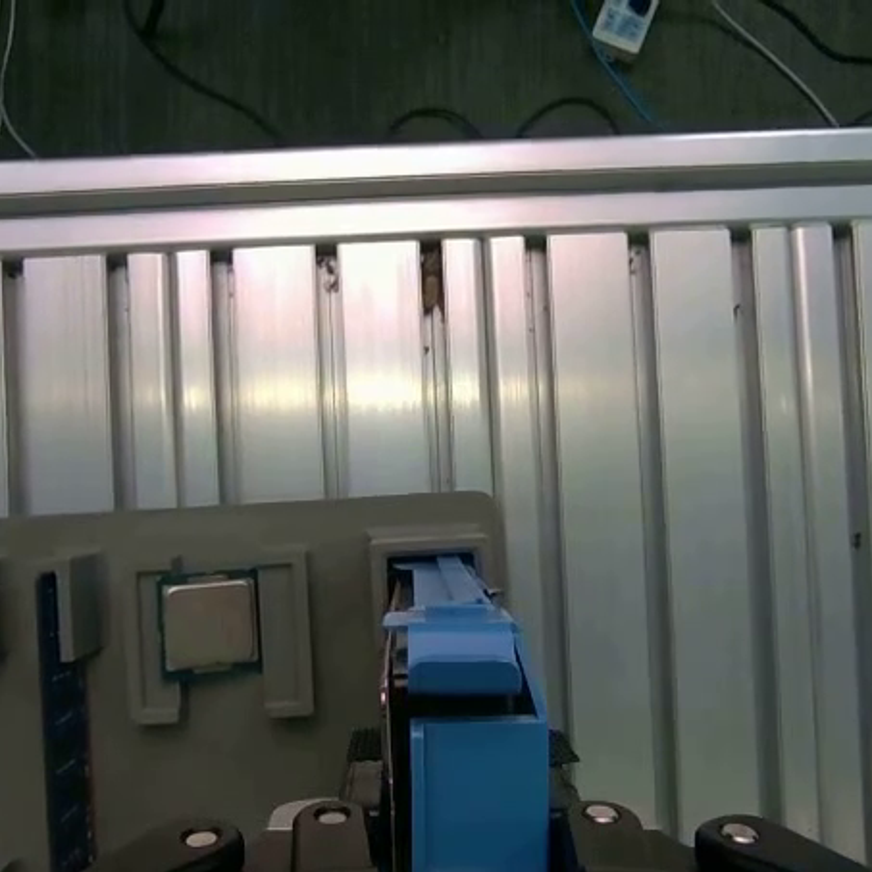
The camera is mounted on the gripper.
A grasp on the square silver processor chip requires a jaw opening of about 3 cm.
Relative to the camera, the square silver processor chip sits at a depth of 27 cm.
